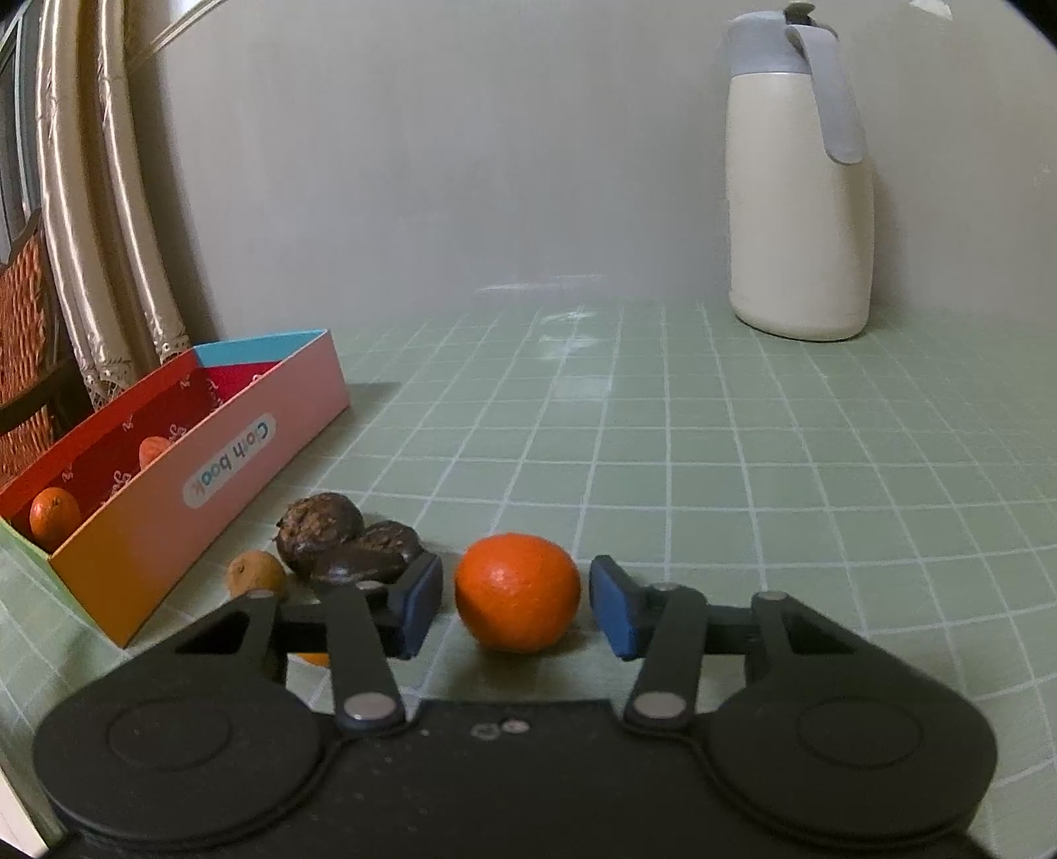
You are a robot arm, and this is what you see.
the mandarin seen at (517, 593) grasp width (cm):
3.7
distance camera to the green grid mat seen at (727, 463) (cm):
21.7
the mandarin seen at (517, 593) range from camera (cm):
13.3
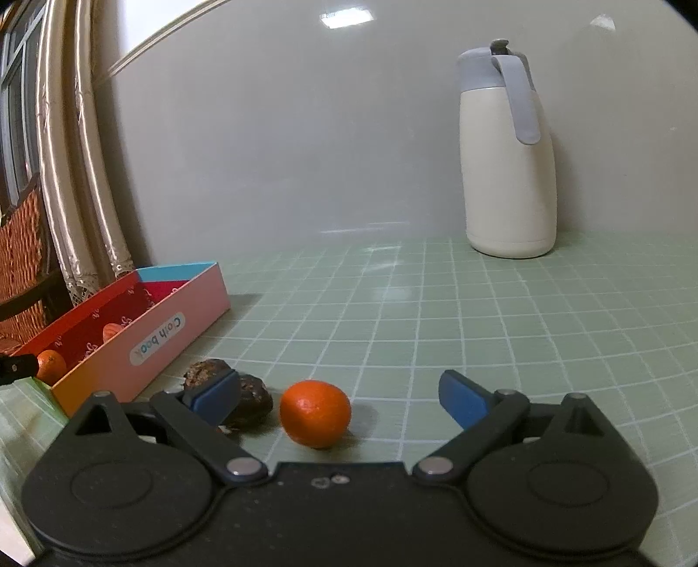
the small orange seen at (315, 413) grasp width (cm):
3.9
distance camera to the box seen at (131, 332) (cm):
22.7
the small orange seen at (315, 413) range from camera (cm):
15.4
